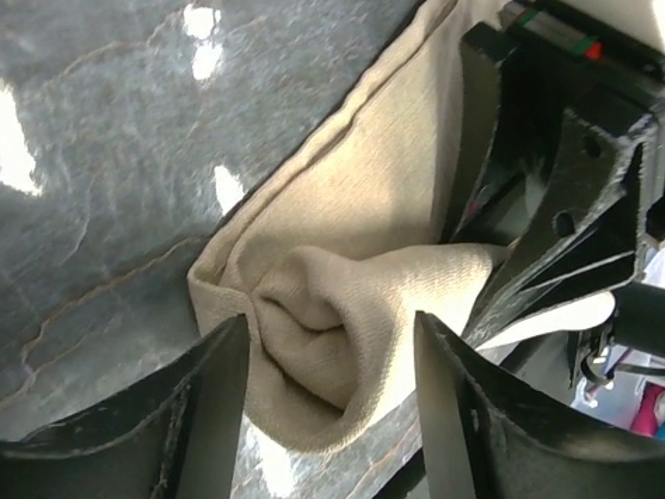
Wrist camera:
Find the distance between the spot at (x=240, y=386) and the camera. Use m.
0.129
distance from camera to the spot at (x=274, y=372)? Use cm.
17.1
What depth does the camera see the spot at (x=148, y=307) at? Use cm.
14.4
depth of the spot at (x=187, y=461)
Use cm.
8.6
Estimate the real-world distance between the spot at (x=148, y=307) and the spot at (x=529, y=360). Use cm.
31.5
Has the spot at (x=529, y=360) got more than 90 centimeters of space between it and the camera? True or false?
false
